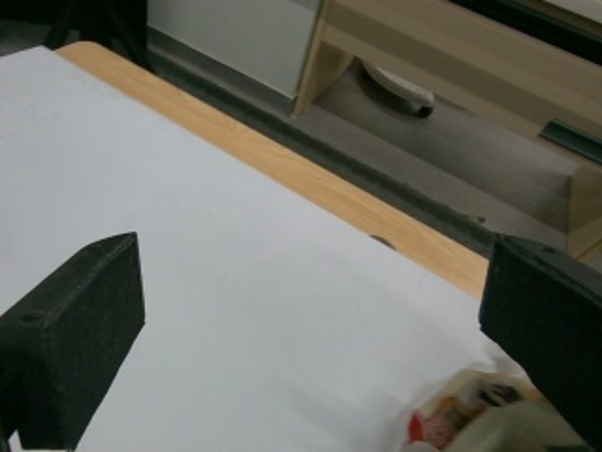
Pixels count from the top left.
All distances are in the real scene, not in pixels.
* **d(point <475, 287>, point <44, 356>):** 49.4 cm
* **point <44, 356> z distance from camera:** 6.0 cm
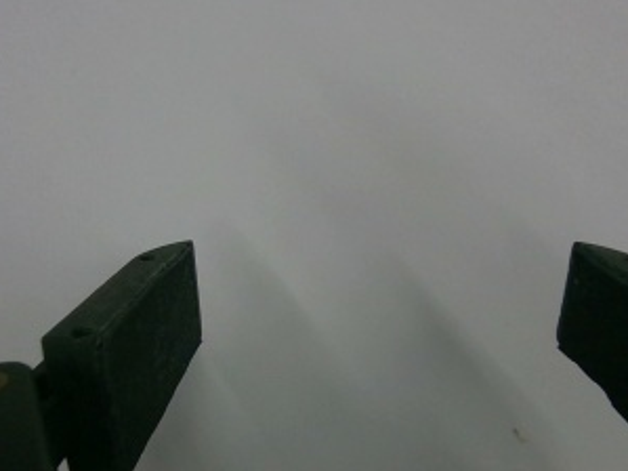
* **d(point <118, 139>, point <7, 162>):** 2.8 cm
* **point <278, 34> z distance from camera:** 15.9 cm
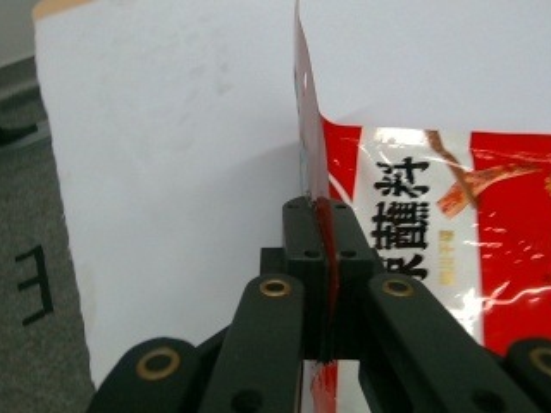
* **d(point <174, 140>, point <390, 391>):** 21.2 cm
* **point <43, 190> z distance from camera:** 106.3 cm
